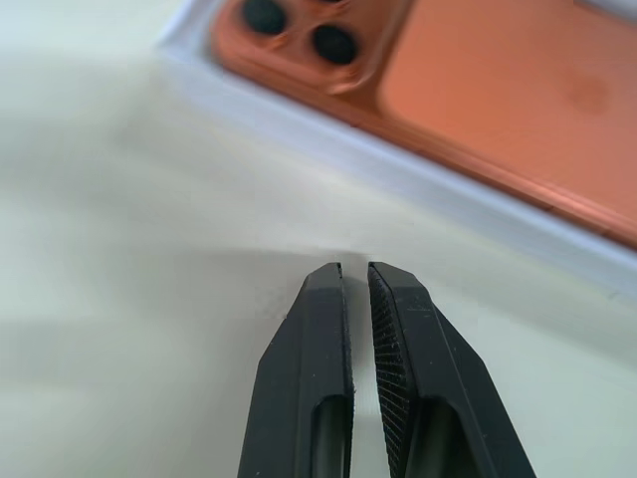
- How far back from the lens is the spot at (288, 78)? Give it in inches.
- 3.8 inches.
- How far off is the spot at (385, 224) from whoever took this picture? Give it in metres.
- 0.110 metres.
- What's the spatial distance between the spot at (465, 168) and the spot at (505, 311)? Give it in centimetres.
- 4.3 centimetres.
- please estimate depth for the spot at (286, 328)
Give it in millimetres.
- 72 millimetres.
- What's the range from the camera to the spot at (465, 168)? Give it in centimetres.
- 9.6 centimetres.
